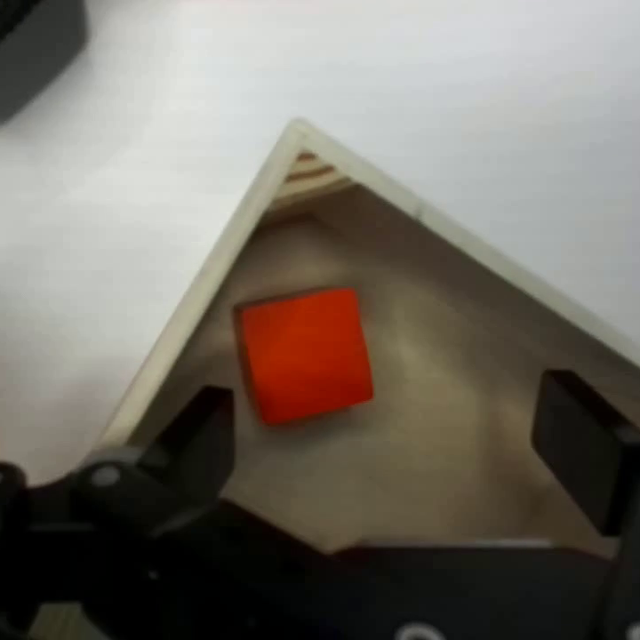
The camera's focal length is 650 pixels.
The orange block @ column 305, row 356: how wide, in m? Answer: about 0.035 meters
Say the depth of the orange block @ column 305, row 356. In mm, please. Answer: about 177 millimeters
